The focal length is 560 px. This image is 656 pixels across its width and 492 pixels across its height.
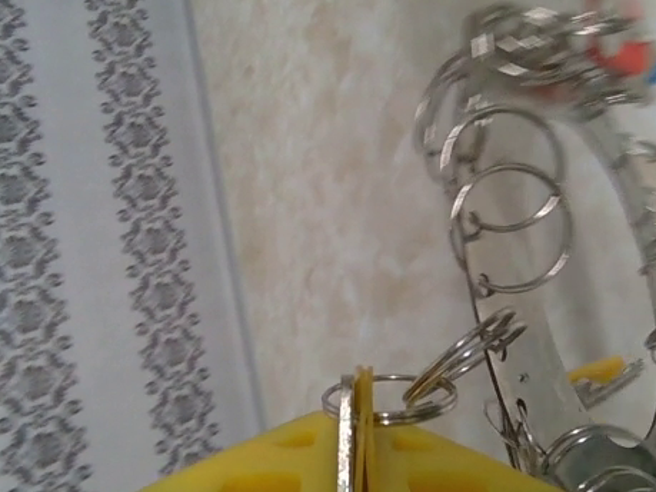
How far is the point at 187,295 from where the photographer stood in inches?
24.53

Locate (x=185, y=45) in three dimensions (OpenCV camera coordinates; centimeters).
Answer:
(-16.9, -23.8, 67.0)

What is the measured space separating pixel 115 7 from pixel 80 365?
15.54 inches

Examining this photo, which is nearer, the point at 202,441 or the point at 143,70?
the point at 202,441

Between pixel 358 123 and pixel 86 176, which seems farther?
pixel 86 176

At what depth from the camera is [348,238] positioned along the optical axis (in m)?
0.49

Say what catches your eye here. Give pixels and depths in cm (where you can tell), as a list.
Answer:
- thin flat silvery key (348, 456): 7.4 cm
- small silvery split ring (396, 392)
- large flat grey metal keyring (632, 199)

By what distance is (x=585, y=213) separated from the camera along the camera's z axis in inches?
13.02

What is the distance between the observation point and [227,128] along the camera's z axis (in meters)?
0.61

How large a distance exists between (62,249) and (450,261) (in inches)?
14.81

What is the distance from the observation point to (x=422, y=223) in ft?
1.39

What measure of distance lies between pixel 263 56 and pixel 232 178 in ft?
0.44

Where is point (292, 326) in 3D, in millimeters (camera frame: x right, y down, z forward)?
(-35, 79, 557)

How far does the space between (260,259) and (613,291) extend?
0.36 meters

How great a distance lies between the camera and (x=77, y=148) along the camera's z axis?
0.58 meters

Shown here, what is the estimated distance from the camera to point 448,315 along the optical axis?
41.4cm

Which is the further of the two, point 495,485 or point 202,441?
point 202,441

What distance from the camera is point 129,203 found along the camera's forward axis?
23.78 inches
